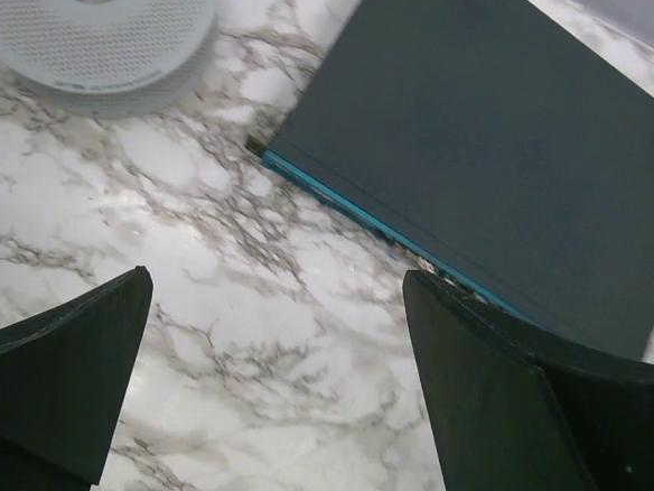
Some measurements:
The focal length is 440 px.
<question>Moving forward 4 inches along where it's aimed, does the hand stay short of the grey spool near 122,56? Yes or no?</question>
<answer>yes</answer>
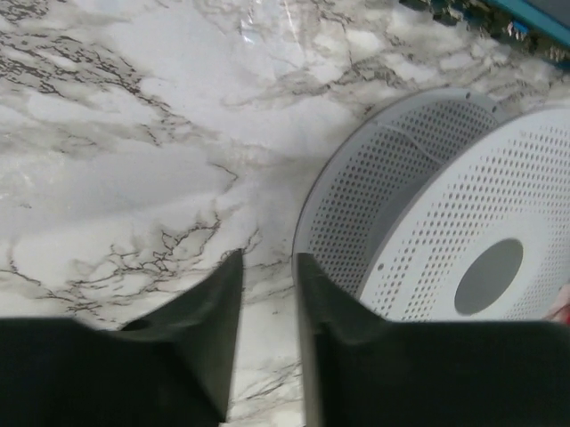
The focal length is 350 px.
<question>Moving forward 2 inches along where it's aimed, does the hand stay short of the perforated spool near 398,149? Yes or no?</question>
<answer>yes</answer>
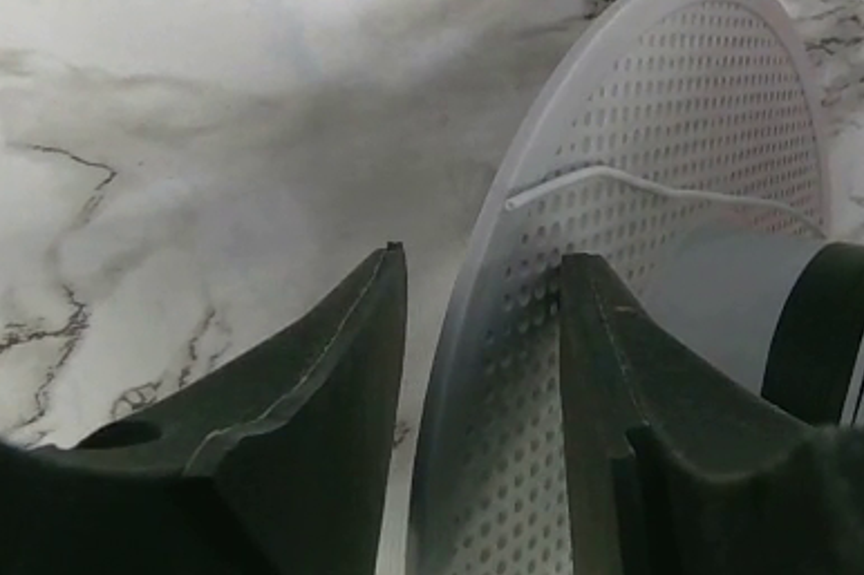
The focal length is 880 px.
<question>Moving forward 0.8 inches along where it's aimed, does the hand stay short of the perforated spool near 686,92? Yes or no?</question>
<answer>yes</answer>
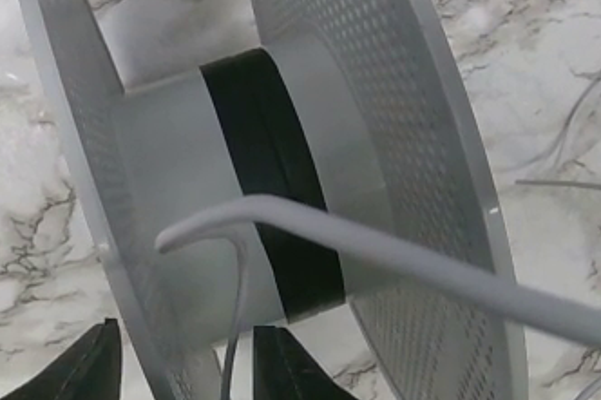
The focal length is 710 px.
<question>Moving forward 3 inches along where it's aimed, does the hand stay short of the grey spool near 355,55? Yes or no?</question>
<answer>no</answer>
